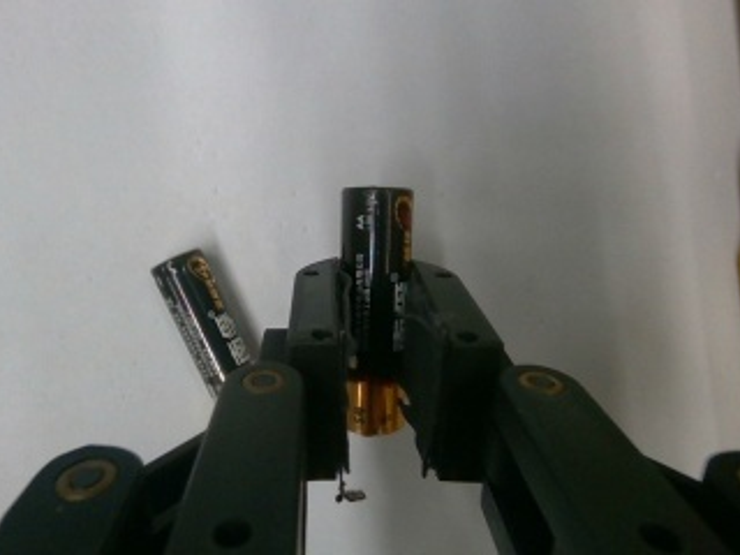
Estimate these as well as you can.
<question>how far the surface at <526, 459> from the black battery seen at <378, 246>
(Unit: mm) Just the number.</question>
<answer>42</answer>
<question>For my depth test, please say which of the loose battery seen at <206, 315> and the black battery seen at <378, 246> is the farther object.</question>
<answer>loose battery</answer>
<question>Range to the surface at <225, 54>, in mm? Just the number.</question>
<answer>133</answer>
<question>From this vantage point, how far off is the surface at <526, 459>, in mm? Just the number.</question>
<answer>62</answer>
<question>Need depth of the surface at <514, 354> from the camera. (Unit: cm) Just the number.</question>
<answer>14.8</answer>
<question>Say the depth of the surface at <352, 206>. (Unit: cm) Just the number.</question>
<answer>8.8</answer>
